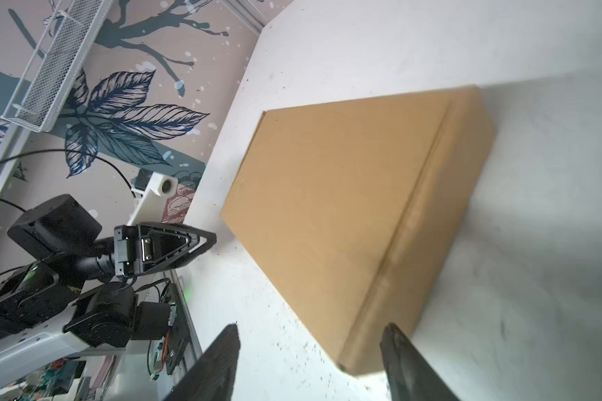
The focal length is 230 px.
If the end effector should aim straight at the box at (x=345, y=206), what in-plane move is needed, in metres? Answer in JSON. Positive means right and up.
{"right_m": 0.022, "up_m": 0.017}
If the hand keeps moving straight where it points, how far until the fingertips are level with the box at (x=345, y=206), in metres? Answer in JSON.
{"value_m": 0.075}
